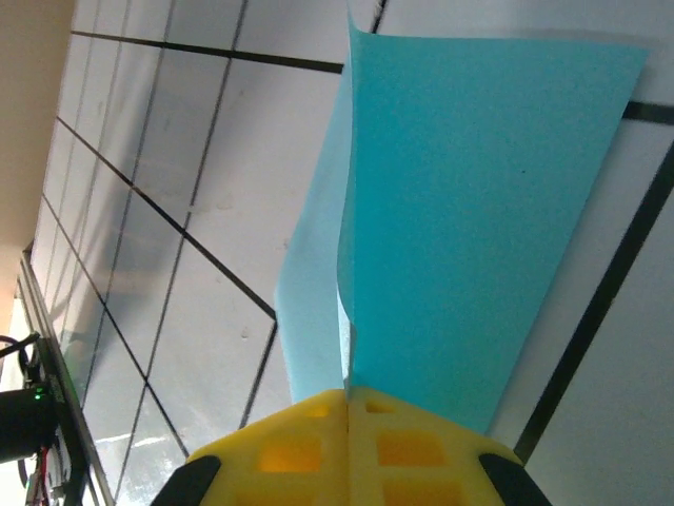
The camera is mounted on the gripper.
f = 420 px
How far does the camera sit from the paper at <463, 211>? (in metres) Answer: Around 0.114 m.
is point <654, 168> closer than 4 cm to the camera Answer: No.
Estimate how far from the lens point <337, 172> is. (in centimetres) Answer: Around 15.3 cm.
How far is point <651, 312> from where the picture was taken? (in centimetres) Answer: Around 8.5 cm.
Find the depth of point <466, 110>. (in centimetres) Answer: Around 11.6 cm.
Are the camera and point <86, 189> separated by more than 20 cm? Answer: Yes.
